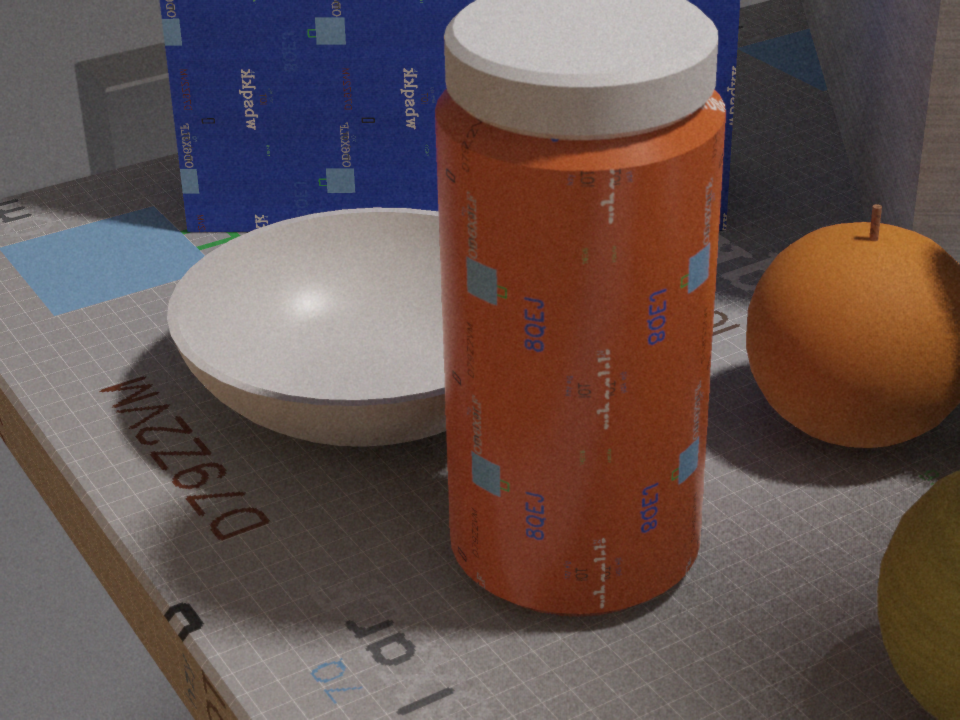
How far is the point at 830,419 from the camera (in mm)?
482

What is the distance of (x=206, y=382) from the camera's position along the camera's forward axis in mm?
491

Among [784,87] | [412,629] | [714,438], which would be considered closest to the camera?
[412,629]

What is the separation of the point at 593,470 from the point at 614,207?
0.069 m

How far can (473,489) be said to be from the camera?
43.3 centimetres

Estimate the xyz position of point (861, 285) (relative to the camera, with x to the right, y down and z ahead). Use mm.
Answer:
(103, -20, 472)

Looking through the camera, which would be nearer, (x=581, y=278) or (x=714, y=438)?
(x=581, y=278)

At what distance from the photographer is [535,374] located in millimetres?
402

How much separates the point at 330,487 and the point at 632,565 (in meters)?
0.102

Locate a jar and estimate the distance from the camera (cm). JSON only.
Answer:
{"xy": [578, 294], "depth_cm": 38.9}

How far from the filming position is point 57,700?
1761 mm

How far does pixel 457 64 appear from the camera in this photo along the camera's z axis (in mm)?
381

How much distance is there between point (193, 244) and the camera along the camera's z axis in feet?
2.036

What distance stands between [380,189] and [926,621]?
0.295 m

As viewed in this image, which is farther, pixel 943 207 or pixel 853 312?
pixel 943 207

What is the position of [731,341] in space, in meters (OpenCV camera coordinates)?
(0.080, -0.006, 0.558)

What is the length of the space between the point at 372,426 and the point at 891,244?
5.95 inches

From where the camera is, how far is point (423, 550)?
0.470 metres
